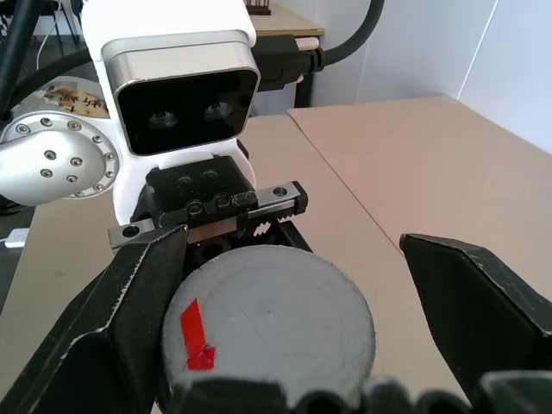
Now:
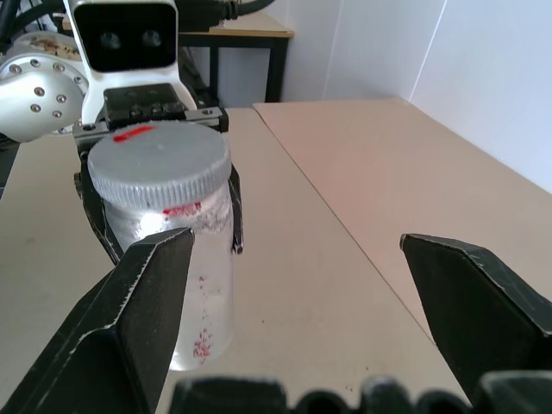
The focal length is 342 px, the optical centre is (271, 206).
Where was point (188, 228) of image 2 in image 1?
on the gripper
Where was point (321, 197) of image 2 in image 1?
[371, 218]
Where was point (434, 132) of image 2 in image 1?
[488, 135]
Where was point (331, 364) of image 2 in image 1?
out of view
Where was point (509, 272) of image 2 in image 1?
on the gripper
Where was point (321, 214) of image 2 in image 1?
[373, 240]
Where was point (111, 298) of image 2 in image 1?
on the gripper
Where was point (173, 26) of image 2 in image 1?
moved
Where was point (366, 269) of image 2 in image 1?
hidden
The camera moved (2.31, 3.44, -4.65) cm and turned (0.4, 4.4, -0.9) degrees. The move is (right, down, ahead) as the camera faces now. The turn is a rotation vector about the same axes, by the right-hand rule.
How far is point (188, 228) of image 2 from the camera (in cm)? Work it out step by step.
In image 1: it moves with the camera, so can't triangulate
Depth ~ 9.9 cm
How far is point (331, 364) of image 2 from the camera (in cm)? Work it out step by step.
In image 1: out of view, so can't triangulate
Depth ~ 29.3 cm
